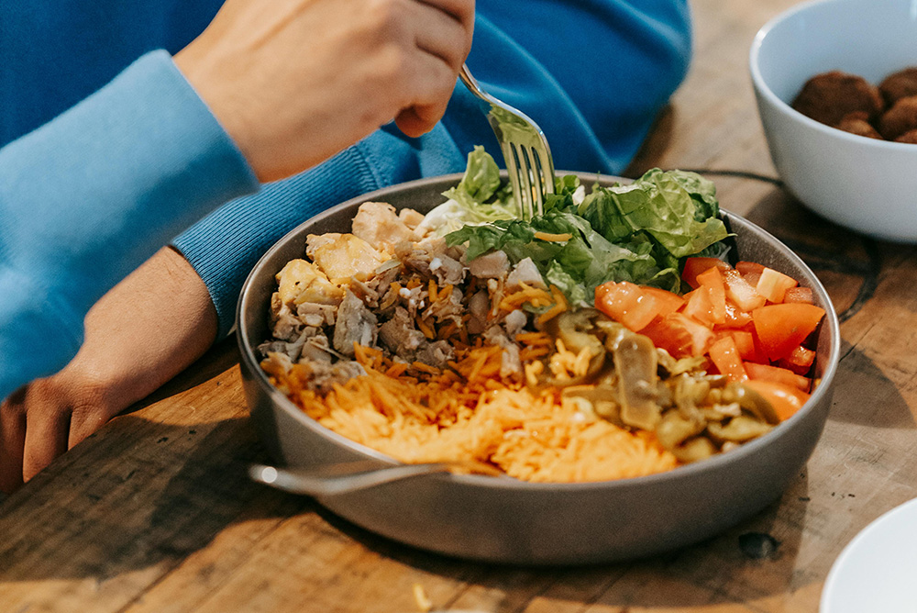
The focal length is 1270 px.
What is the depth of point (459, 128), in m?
0.64
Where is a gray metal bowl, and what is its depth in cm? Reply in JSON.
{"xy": [530, 504], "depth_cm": 41.1}
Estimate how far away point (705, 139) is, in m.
0.70
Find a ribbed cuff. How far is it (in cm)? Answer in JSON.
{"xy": [266, 226], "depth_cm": 55.5}
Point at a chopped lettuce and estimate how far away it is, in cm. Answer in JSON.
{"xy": [591, 228], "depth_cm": 52.6}
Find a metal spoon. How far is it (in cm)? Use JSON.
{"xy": [357, 475], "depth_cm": 41.1}
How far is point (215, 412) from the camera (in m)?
0.51
